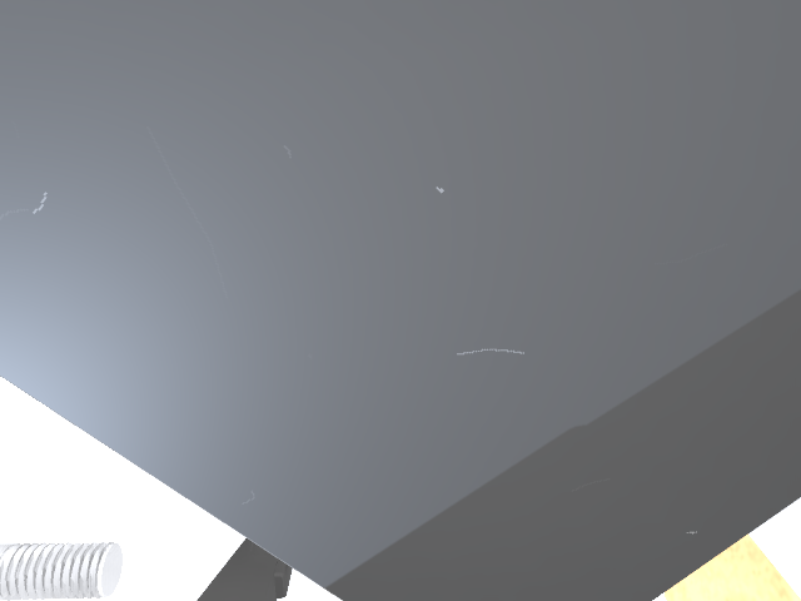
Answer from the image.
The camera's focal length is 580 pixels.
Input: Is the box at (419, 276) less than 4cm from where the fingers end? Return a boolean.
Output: False
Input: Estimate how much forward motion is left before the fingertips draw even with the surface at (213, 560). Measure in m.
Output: About 0.009m.
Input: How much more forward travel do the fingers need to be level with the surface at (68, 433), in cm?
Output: About 0.8cm.
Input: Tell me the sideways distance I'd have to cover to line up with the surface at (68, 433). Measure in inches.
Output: Left by 2.7in.
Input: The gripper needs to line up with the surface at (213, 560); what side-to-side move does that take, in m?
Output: Left by 0.039m.
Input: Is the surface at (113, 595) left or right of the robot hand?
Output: Left.
